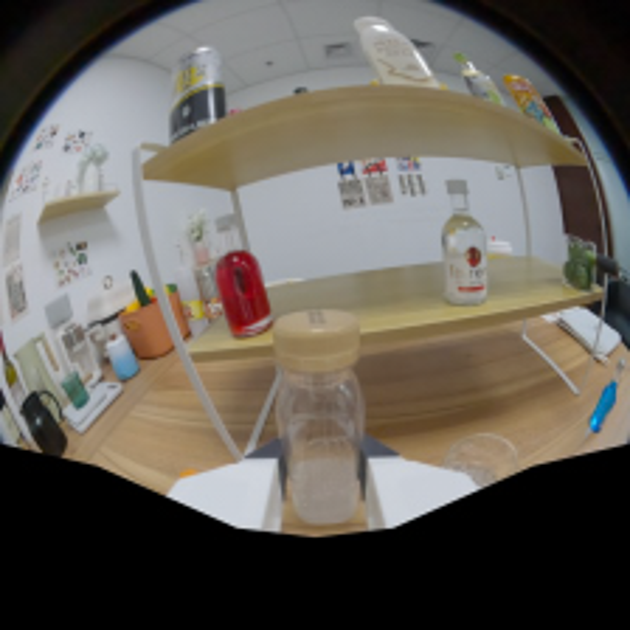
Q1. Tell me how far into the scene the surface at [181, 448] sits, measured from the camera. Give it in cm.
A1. 27.4 centimetres

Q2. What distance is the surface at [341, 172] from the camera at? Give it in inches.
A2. 66.9 inches

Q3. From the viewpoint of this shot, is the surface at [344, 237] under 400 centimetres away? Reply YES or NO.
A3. YES

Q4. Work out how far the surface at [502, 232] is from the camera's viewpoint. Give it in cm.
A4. 165.4 centimetres

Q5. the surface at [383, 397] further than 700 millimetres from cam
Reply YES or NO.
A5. NO

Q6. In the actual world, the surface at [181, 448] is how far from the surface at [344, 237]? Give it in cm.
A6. 187.0 centimetres

